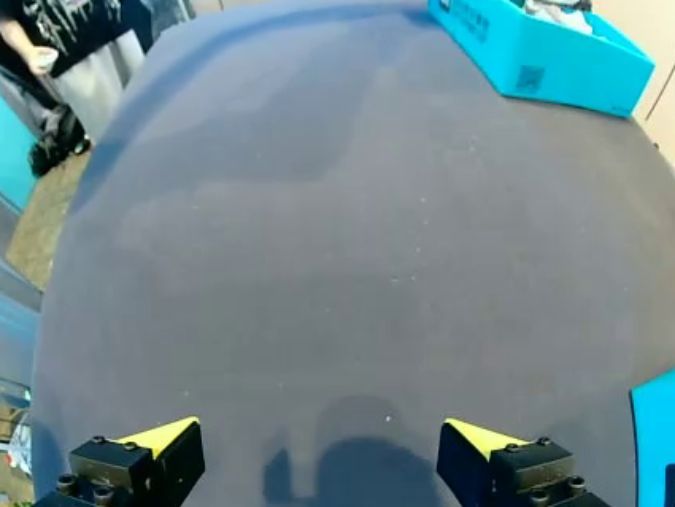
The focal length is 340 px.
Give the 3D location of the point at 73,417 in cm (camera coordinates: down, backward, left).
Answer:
(15.4, -22.8, 26.8)

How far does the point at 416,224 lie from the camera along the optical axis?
0.304 m

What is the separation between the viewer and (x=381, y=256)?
0.290 m

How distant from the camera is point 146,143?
1.351 ft

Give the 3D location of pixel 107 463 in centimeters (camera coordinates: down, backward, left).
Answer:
(4.7, -5.3, 5.4)

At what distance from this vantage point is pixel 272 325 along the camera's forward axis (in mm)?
266

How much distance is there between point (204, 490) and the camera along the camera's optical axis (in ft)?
0.654

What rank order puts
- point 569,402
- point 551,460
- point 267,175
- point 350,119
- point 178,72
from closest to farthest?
point 551,460
point 569,402
point 267,175
point 350,119
point 178,72

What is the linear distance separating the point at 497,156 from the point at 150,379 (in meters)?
0.428

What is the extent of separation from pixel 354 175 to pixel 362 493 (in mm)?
290

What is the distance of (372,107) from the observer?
0.397 metres

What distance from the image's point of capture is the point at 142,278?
0.980 ft

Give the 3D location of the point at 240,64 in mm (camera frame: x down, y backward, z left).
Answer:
(-333, -495, 159)

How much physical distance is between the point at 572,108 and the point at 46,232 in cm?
233.6

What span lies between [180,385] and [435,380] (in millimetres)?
211

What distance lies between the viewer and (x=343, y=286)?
0.279 metres

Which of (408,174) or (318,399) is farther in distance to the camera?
(408,174)

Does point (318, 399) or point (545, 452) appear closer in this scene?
point (545, 452)

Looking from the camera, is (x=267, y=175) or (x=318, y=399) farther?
(x=267, y=175)

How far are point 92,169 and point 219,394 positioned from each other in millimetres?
415

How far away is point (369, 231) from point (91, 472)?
0.911ft

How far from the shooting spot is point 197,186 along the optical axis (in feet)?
1.155

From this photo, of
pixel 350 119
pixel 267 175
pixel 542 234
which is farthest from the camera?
pixel 350 119
